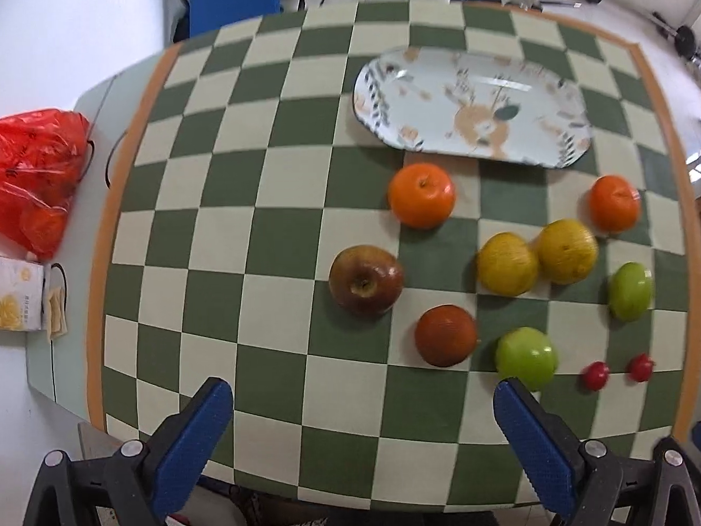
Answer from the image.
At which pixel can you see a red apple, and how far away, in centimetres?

(366, 280), 25 cm

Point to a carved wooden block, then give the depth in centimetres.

not found

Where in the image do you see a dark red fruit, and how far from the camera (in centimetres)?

(446, 335), 25 cm

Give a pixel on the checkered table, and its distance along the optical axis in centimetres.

(254, 224), 32 cm

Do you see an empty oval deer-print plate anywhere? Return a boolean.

true

